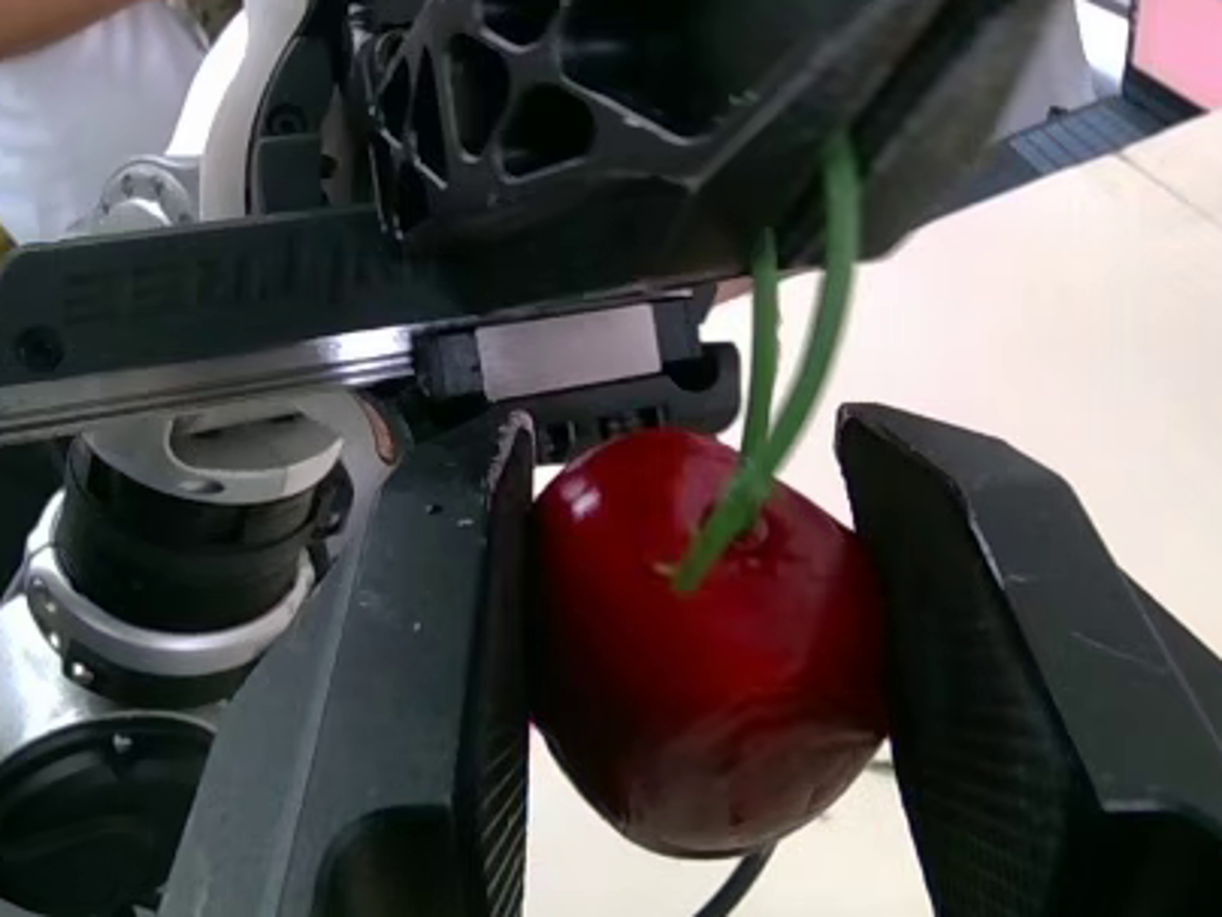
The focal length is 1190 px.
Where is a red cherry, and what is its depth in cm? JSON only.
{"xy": [715, 712], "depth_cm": 7.7}
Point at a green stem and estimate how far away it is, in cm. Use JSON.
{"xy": [742, 506], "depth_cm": 8.2}
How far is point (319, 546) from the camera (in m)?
0.295
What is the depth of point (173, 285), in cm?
10.8
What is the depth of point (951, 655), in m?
0.074
